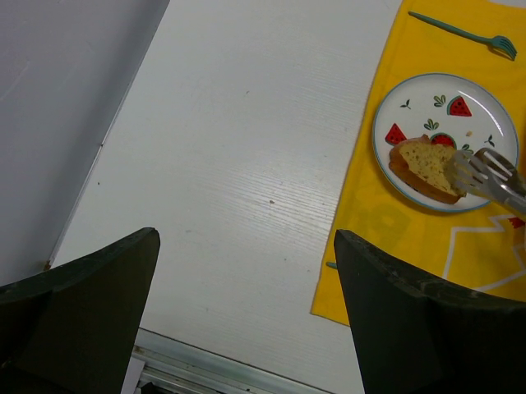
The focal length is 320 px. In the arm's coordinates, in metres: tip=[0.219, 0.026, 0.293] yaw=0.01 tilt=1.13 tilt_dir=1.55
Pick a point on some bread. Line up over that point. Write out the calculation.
Bread: at (419, 162)
Going straight down, the gripper lands at: (241, 264)
Gap right in the image ≈ 0.233 m
Gap up in the image ≈ 0.133 m
Image right, in the arm's axes = (cos(yaw), sin(yaw)) = (cos(0.01), sin(0.01)) = (1.000, 0.010)
Image up, in the arm's axes = (-sin(yaw), cos(yaw)) = (-0.010, 1.000)
Move = gap right · image right + gap up · image up = 0.233 · (1.000, 0.010) + 0.133 · (-0.010, 1.000) = (0.232, 0.135) m
Target = tip + move = (0.219, 0.026) + (0.232, 0.135) = (0.451, 0.161) m
Length of the move = √(0.232² + 0.135²) = 0.268 m
Lined up before moving (within 0.02 m)? 0.268 ≥ 0.02, so no
